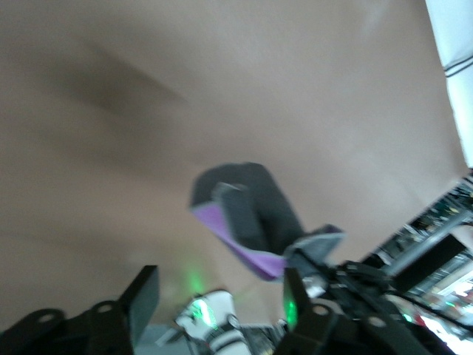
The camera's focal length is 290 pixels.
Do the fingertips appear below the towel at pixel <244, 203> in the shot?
Yes.

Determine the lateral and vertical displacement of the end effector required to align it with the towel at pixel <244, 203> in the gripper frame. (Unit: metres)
To line the gripper up with the towel at pixel <244, 203> in its own frame, it should move 0.016 metres to the right and 0.024 metres up.

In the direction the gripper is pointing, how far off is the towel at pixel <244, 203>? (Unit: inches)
That'd be 5.9 inches.

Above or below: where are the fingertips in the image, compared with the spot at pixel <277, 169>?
The fingertips appear below the spot at pixel <277, 169> in the image.

